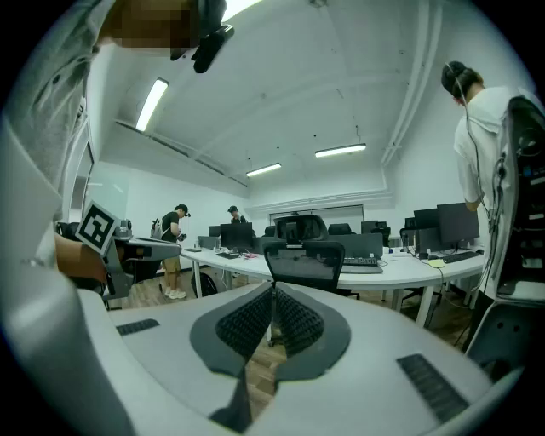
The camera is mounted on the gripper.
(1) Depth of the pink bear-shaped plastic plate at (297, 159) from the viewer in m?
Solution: I can't spot any pink bear-shaped plastic plate.
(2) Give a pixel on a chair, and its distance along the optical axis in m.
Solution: (304, 262), 0.74 m
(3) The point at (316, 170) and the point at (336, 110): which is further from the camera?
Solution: The point at (316, 170).
